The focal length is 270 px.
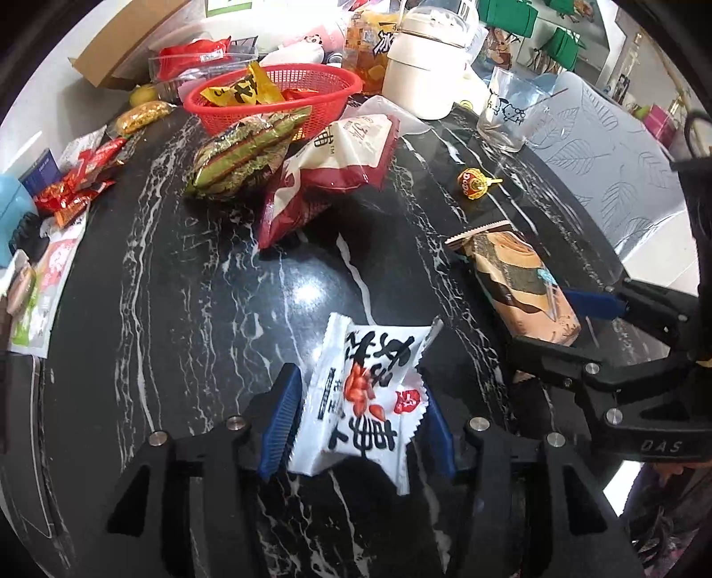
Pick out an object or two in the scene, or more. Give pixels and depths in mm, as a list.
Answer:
- white peanut packet (363, 398): 94 mm

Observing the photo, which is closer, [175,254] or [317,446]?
[317,446]

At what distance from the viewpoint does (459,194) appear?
0.22m

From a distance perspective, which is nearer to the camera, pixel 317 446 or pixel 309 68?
pixel 317 446

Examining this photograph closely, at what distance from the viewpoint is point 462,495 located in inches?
4.06

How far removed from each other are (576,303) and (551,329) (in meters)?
0.04

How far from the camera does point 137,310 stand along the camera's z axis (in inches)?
5.09

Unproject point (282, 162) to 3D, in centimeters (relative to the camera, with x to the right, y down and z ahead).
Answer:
(-4.8, -9.2, 16.2)

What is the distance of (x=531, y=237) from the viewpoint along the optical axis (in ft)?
0.67

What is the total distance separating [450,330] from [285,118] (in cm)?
16.6

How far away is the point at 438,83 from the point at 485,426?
34.6cm

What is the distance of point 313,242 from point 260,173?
0.189 feet

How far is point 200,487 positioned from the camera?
0.299ft

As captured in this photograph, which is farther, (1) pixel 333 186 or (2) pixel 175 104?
(2) pixel 175 104

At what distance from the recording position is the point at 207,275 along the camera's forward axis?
0.15 metres

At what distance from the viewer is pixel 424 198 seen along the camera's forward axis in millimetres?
205

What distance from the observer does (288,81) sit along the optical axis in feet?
0.83

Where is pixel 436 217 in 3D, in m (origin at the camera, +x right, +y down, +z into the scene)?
(0.062, -0.063, 0.194)
